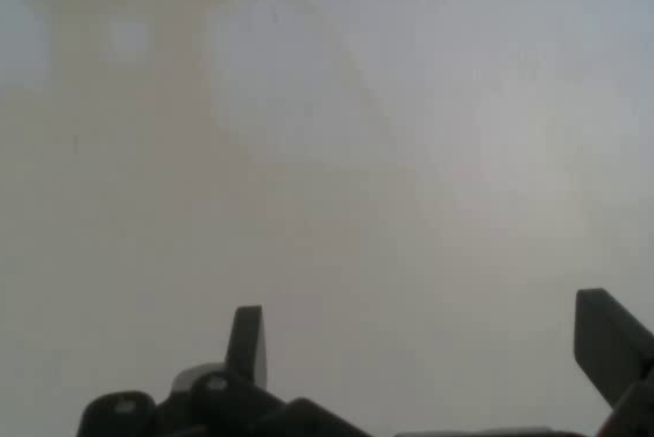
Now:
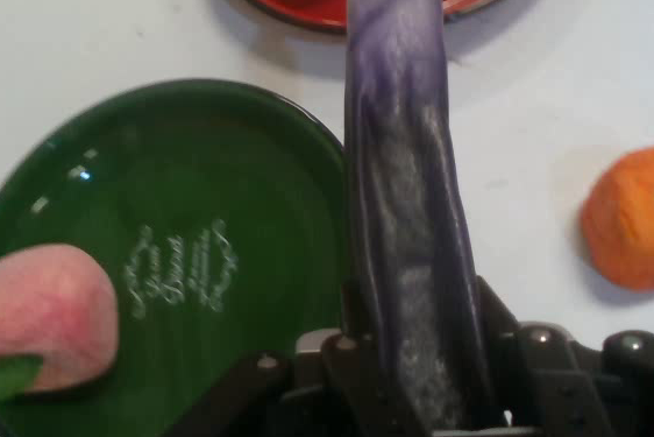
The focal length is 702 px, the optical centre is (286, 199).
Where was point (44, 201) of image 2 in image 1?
out of view
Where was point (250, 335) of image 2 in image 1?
out of view
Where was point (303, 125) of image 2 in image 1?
out of view
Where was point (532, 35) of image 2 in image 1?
out of view
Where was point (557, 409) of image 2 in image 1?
on the gripper
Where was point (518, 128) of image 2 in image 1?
out of view
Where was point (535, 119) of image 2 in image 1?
out of view
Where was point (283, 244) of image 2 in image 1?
out of view
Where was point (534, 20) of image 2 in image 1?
out of view
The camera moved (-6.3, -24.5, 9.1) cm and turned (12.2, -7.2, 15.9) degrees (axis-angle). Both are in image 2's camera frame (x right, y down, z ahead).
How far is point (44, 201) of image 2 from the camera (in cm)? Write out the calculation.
Same point in image 1: out of view, so can't triangulate
Estimated depth: about 41.7 cm
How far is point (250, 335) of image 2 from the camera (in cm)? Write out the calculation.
Same point in image 1: out of view, so can't triangulate
Estimated depth: about 36.9 cm
